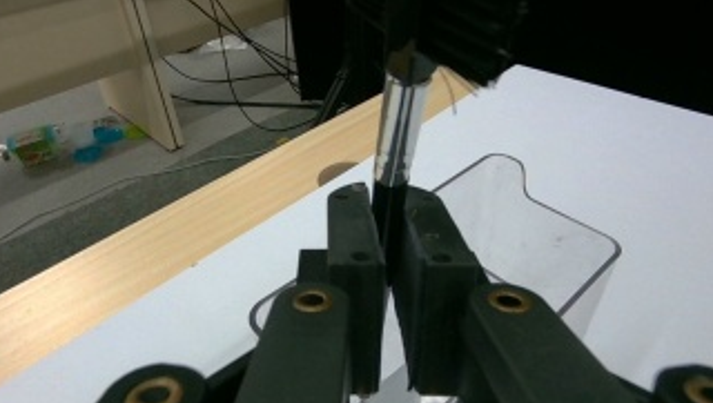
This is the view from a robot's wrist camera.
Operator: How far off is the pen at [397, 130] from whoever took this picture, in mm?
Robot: approximately 91 millimetres
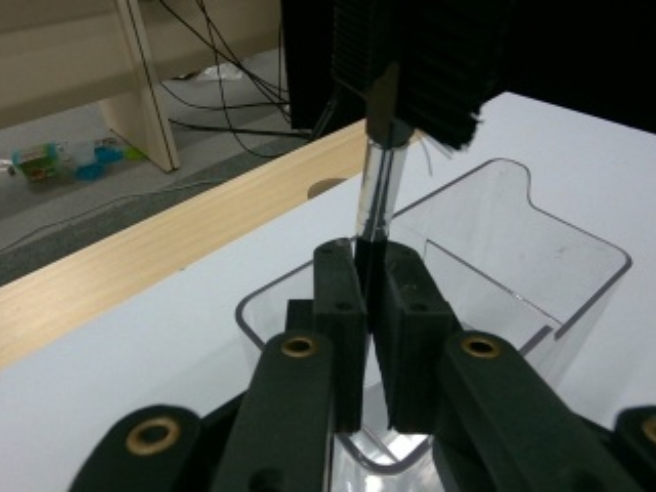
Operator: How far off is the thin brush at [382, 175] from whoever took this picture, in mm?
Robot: approximately 89 millimetres
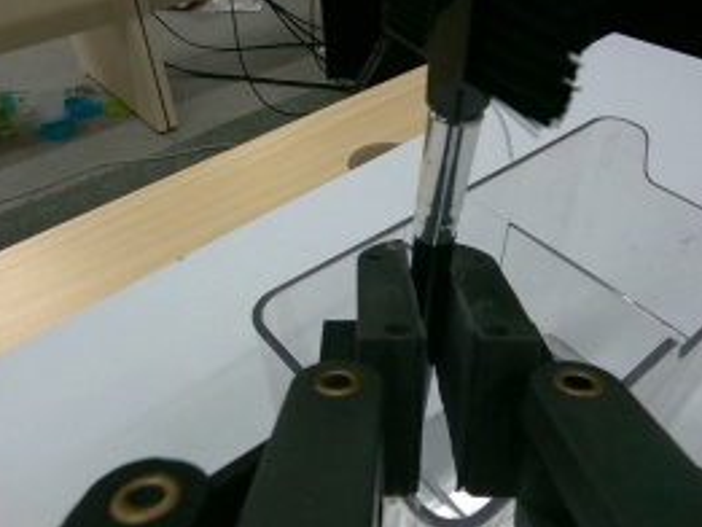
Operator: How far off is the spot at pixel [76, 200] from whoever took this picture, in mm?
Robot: approximately 1427 millimetres
